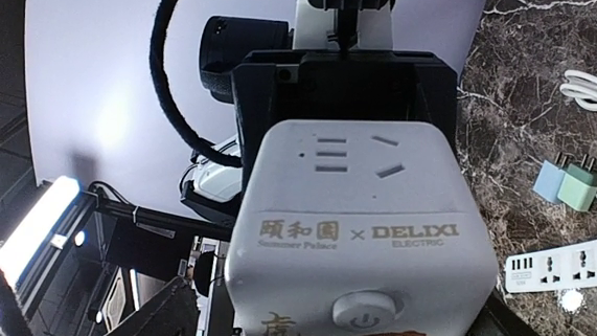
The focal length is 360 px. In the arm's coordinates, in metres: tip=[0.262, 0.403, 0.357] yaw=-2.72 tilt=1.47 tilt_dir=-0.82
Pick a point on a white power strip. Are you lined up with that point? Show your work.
White power strip: at (589, 264)
Going straight down, the gripper lands: right of the picture
Error right in the picture ≈ -0.110 m
Error up in the picture ≈ 0.061 m
Picture right, in the arm's axes = (cos(yaw), sin(yaw)) = (cos(-2.72), sin(-2.72)) = (-0.912, -0.409)
Picture up, in the arm's axes = (-sin(yaw), cos(yaw)) = (0.409, -0.912)
Move = error right × picture right + error up × picture up = -0.110 × (-0.912, -0.409) + 0.061 × (0.409, -0.912) = (0.125, -0.011) m
Goal = tip + move = (0.262, 0.403) + (0.125, -0.011) = (0.387, 0.392) m
Distance to move = √(0.125² + (-0.011)²) = 0.125 m
Lined up (within 0.02 m)? 0.125 ≥ 0.02, so no
